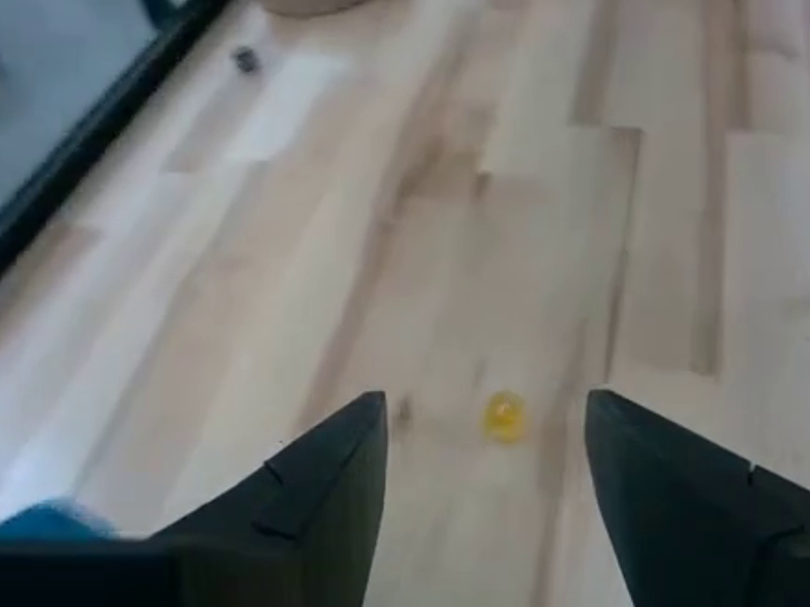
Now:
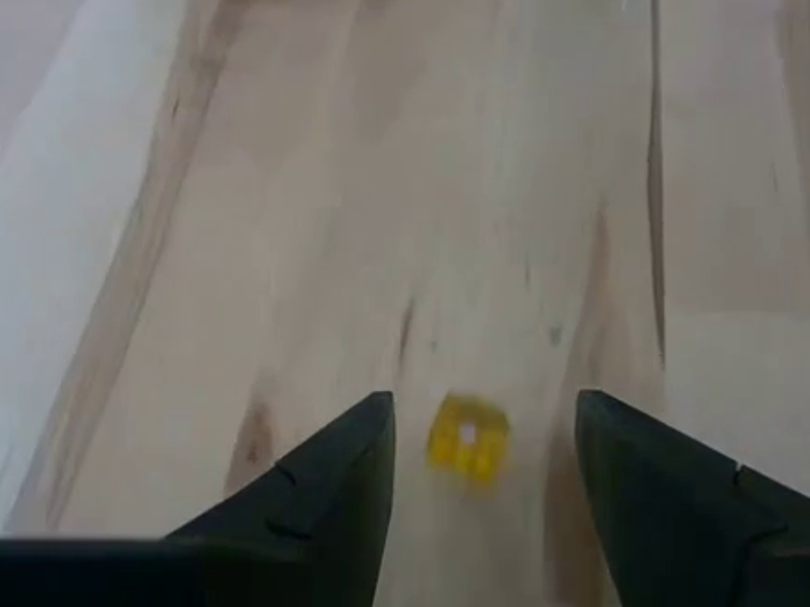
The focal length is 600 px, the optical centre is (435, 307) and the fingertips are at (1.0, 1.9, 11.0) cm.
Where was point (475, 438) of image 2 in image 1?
[508, 411]
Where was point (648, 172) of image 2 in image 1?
[612, 296]
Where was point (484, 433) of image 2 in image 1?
[512, 409]
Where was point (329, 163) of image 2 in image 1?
[448, 282]
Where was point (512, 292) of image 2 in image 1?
[534, 349]
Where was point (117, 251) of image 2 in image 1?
[337, 325]
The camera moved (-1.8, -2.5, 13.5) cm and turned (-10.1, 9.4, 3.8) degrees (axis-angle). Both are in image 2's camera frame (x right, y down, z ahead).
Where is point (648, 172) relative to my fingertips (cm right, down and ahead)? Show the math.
In image 1: (612, 296)
Lens distortion: small
With the camera's turn undone = (612, 296) rotated by (10.1, -9.4, -3.8) degrees = (507, 182)
Disparity in x = 507 − 648 = -141 px
Pixels from centre = 507 − 435 = 72 px
Depth = (focal length × move right − pixels from centre × move ahead) / disparity = (600 × (-1.8) − 72 × 13.5) / (-141) = (-1080 − 972) / (-141) = -2052 / (-141) = 14.6 cm
Right of the camera = (x − centre x) × depth / focal length = (648 − 435) × 14.6 / 600 = 5.2 cm
Down from the camera = (y − centre y) × depth / focal length = (172 − 307) × 14.6 / 600 = -3.3 cm
Offset = (right, down, depth) − fingertips = (5.2, -3.3, 14.6) − (1.0, 1.9, 11.0) = (4.2, -5.2, 3.6) cm
Would closing now pinch that exact spot? no
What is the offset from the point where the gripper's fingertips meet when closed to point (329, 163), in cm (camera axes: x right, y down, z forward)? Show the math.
In image 1: (448, 282)
Lens distortion: small, but there's too little parallax to triangulate reliably
Depth ≈ 15.4 cm
Right of the camera = (x − centre x) × depth / focal length = (329 − 435) × 15.4 / 600 = -2.7 cm
Down from the camera = (y − centre y) × depth / focal length = (163 − 307) × 15.4 / 600 = -3.7 cm
Offset = (right, down, depth) − fingertips = (-2.7, -3.7, 15.4) − (1.0, 1.9, 11.0) = (-3.7, -5.6, 4.4) cm
Would closing now pinch that exact spot? no
